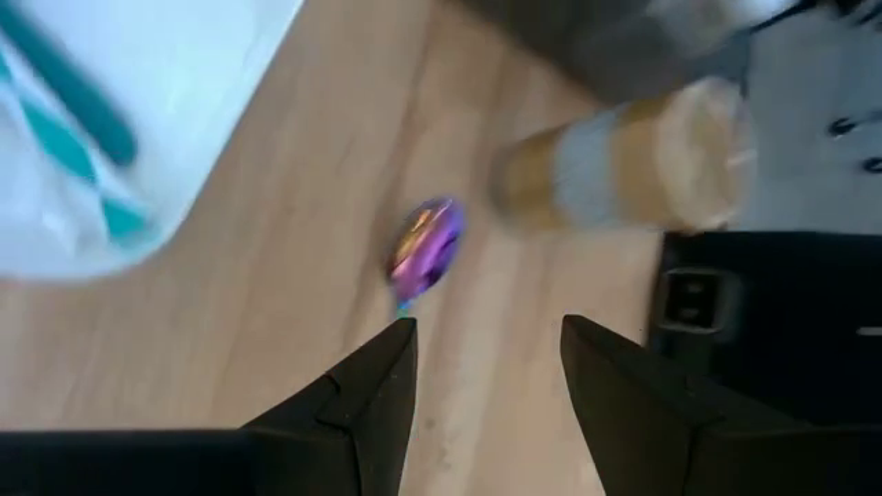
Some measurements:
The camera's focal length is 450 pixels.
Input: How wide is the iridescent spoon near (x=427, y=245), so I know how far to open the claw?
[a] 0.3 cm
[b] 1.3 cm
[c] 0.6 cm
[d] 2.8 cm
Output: [d] 2.8 cm
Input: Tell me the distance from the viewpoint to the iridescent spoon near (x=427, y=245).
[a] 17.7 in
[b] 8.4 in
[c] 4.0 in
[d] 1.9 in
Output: [b] 8.4 in
